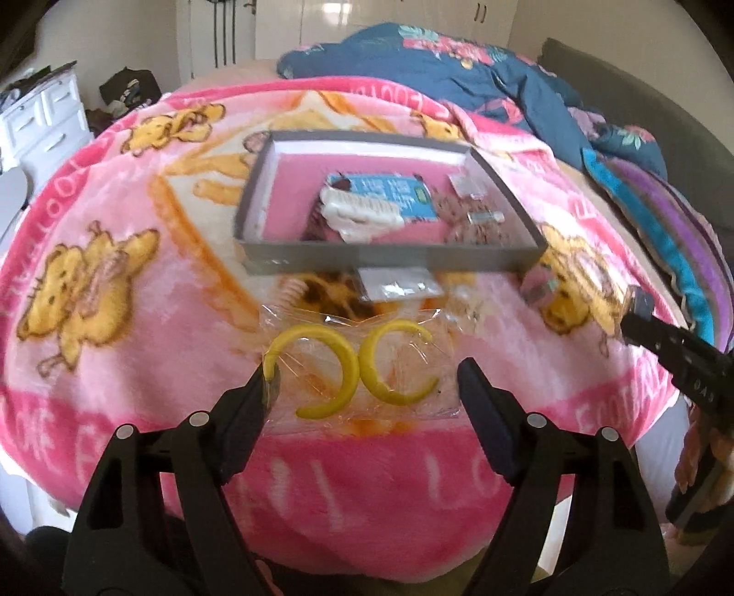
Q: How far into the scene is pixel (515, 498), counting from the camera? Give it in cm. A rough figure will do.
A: The camera is 4 centimeters from pixel (515, 498).
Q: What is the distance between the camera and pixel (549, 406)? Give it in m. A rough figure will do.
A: 0.18 meters.
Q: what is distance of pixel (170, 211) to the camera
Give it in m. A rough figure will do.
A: Estimated at 0.26 meters.
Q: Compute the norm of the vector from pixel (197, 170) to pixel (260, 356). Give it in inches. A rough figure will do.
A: The distance is about 12 inches.
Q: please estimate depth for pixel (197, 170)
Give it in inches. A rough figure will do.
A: I'd estimate 12 inches.
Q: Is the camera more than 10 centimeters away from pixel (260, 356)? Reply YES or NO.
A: YES
